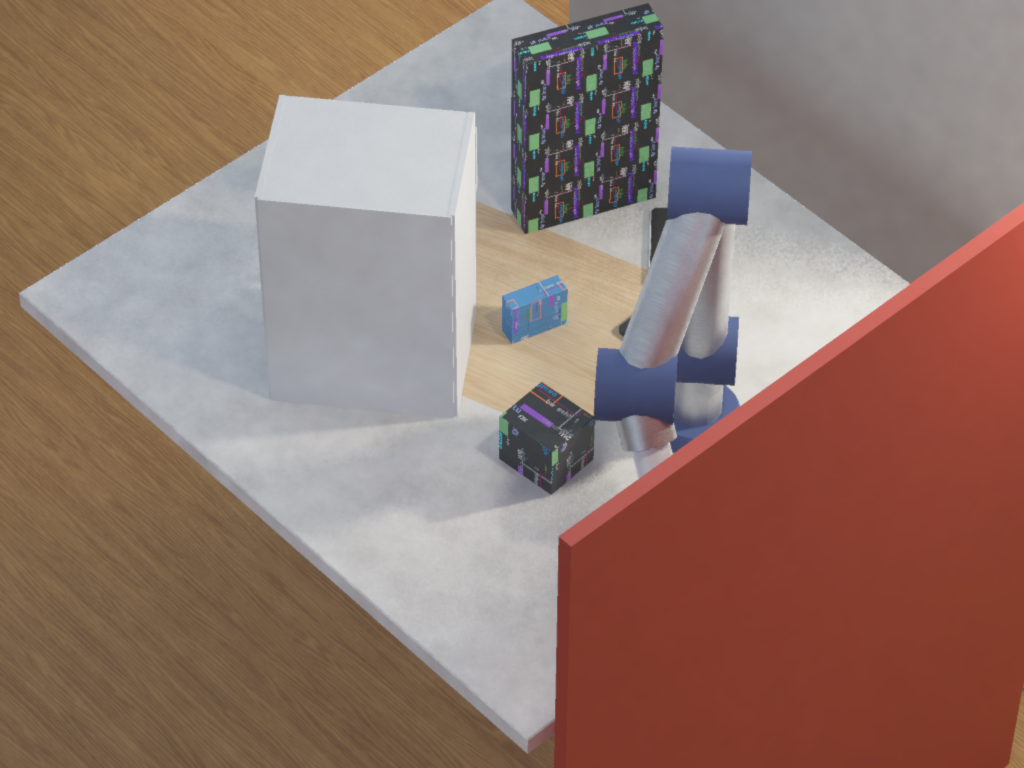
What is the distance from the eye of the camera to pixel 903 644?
469.1 cm

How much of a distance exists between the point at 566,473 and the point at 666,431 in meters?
0.296

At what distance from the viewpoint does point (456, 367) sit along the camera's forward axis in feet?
14.846

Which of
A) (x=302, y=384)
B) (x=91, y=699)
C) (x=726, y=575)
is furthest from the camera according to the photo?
(x=91, y=699)

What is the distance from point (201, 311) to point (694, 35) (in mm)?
852

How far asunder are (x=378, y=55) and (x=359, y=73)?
0.181 ft

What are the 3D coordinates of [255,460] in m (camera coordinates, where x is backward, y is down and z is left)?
(-4.545, 0.096, 0.323)

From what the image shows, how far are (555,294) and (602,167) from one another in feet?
0.723

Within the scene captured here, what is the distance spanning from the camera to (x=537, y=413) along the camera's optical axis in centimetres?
448.9

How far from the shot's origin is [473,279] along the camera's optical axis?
463.1 cm

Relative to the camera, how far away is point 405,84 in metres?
5.003

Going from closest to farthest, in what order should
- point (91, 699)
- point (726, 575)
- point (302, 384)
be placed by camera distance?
point (726, 575)
point (302, 384)
point (91, 699)

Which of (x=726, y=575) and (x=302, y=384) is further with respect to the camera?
(x=302, y=384)

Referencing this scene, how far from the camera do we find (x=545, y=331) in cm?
469.2

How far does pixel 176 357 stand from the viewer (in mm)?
4661

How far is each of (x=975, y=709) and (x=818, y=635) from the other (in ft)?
1.964

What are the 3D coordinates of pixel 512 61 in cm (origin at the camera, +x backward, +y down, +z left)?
(-463.4, -41.5, -0.1)

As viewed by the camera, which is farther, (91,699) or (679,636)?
(91,699)

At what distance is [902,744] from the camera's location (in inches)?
192.40

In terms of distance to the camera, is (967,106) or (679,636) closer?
(679,636)

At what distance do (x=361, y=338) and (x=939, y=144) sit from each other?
84.0cm

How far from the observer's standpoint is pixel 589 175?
477.3 cm

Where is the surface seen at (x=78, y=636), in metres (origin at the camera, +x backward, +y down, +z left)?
(-5.371, 0.376, 0.646)
